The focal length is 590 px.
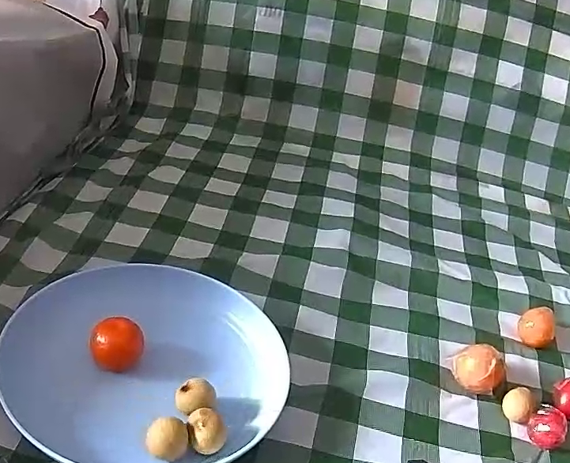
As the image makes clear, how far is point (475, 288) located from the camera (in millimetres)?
542

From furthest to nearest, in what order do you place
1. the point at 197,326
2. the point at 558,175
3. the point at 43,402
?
the point at 558,175, the point at 197,326, the point at 43,402

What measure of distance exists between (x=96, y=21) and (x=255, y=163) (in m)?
0.24

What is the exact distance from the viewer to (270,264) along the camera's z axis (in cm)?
52.8

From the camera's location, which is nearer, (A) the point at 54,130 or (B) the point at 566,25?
(A) the point at 54,130

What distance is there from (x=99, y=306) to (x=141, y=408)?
97 millimetres

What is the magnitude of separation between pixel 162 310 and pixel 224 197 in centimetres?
19.7

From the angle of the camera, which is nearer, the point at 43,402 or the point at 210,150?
the point at 43,402

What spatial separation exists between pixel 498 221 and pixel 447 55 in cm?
21.4

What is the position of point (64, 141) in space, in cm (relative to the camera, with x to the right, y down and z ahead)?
(-23.6, -10.4, 60.7)

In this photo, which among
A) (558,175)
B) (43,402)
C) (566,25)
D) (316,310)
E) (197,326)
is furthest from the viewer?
(558,175)

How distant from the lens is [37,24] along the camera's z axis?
1.804 ft

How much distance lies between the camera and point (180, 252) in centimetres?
51.8

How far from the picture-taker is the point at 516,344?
489 mm

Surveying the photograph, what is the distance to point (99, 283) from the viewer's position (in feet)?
1.43

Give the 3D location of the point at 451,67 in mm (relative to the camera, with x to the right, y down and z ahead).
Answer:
(210, -208, 702)

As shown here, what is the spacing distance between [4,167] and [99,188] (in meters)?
0.11

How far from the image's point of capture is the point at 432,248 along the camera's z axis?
58.8 centimetres

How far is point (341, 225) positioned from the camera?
0.59 meters

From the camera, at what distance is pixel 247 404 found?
376mm

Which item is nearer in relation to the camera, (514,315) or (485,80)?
(514,315)

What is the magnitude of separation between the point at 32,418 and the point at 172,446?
92 millimetres

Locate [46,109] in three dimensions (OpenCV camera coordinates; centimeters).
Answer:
(-23.4, -12.9, 55.1)
